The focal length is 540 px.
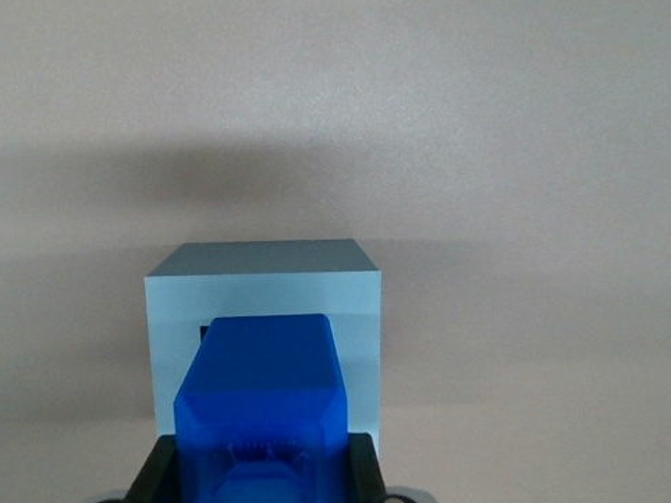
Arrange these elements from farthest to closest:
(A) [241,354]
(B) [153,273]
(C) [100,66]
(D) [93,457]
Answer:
(D) [93,457] → (C) [100,66] → (B) [153,273] → (A) [241,354]

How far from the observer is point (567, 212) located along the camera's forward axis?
294mm

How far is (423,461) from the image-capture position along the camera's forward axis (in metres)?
0.310

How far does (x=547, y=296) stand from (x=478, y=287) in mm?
40

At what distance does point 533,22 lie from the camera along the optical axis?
0.276m

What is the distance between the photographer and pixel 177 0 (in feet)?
0.847

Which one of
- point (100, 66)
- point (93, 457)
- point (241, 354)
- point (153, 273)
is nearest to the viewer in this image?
point (241, 354)

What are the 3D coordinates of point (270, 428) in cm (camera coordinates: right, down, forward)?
(-1.7, 4.5, 13.5)

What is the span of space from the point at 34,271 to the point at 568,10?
1.001ft

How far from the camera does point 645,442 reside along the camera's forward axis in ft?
1.054

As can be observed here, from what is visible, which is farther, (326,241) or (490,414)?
(490,414)

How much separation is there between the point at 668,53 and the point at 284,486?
0.289 m

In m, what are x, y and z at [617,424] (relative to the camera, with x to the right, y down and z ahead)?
(0.163, 0.101, 0.318)

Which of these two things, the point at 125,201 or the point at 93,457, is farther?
the point at 93,457

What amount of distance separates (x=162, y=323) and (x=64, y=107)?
13.4 cm

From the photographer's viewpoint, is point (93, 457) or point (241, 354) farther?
point (93, 457)

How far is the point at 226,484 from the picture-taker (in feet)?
0.409

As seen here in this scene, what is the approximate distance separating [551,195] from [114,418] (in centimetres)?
26.7

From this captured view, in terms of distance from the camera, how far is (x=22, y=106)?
259 mm

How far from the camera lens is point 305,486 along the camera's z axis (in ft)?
0.444

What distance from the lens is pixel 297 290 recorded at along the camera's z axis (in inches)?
8.13

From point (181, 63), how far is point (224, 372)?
174 millimetres

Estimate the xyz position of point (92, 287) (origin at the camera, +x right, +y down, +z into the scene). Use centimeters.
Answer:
(-12.9, 1.9, 27.6)
